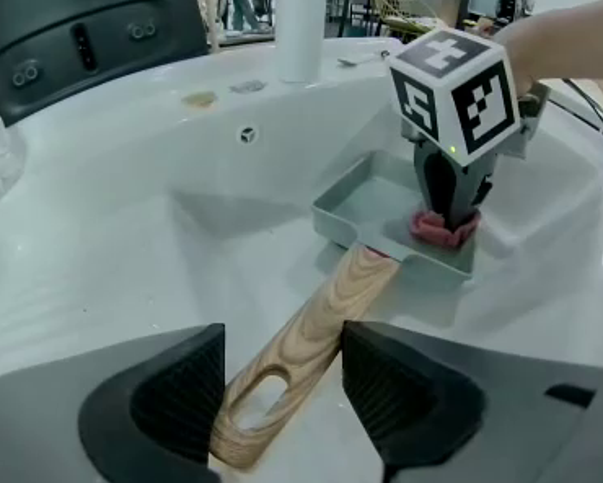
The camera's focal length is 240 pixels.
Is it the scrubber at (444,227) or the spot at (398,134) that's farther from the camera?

The spot at (398,134) sits farther back.

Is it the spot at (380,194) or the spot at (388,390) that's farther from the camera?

The spot at (380,194) sits farther back.

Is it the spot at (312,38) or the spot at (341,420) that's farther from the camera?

The spot at (312,38) sits farther back.

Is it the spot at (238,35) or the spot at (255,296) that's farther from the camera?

The spot at (238,35) sits farther back.

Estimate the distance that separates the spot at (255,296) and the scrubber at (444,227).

Close to 217 mm.

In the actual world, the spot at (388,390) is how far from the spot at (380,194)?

Just about 294 mm.

